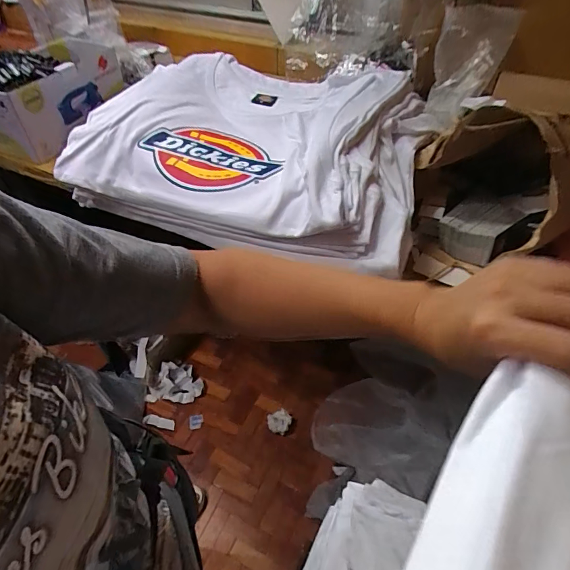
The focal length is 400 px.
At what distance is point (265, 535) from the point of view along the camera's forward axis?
1102mm

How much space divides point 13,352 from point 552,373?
0.261 m

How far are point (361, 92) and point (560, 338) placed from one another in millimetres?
542

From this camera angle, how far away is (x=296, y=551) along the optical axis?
1071mm

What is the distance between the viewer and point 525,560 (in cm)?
14.3

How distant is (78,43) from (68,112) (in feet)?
0.681

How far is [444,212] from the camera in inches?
23.23

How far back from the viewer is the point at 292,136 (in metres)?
0.611

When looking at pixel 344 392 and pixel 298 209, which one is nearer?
pixel 298 209

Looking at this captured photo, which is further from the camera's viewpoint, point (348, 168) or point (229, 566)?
point (229, 566)

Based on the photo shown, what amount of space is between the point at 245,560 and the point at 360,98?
114.0 centimetres

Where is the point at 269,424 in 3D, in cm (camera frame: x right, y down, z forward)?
(-5.1, 44.6, 127.1)

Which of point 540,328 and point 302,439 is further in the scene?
point 302,439

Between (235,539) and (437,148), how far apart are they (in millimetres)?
1096

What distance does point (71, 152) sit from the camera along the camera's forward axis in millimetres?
645

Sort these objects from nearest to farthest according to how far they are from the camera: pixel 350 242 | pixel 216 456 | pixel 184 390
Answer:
1. pixel 350 242
2. pixel 216 456
3. pixel 184 390

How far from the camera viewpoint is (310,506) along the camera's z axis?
1.126 meters

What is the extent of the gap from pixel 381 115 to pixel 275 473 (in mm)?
1054

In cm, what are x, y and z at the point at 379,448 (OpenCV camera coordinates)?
(21.6, 37.6, 91.4)

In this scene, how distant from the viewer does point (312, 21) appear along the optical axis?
903mm

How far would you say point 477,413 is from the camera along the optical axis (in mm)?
198

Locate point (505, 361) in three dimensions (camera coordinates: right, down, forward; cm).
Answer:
(11.4, 4.0, 20.5)

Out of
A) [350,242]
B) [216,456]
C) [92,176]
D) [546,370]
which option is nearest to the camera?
[546,370]
